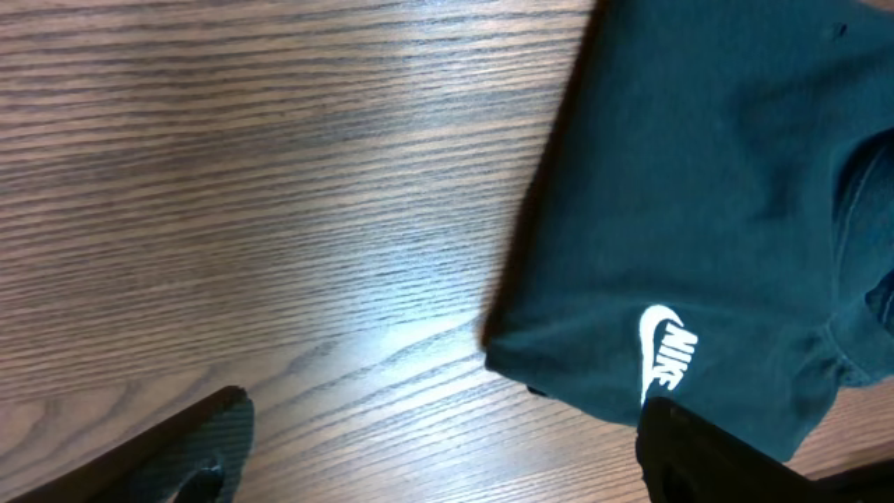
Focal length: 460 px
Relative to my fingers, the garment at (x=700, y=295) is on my right.
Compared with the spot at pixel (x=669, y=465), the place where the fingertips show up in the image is higher.
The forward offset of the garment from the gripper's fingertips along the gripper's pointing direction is 10 centimeters.
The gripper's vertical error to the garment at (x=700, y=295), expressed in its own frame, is 3 centimeters down.
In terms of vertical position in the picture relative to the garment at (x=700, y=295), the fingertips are further down.
